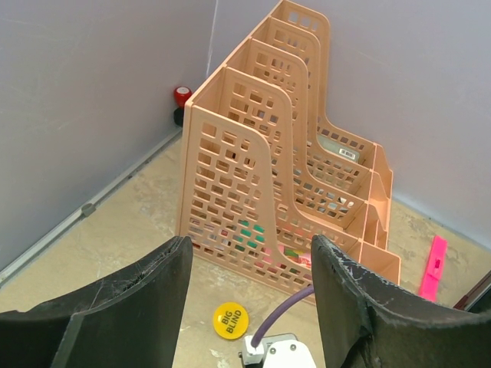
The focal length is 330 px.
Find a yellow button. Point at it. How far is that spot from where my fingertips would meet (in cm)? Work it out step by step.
Where the fingertips would meet: at (250, 243), depth ≈ 14.8 cm
Yellow button: at (230, 316), depth ≈ 45.6 cm
Forward = object depth - fingertip depth = 45.6 - 14.8 = 30.8 cm
Right of the fingertips ≈ -4.4 cm
Down from the fingertips ≈ 15.4 cm
Total distance = √(forward² + right² + down²) = √(30.8² + (-4.4)² + 15.4²) = 34.7 cm
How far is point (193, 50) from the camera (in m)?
0.636
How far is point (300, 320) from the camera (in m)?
0.483
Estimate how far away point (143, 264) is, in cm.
10.5
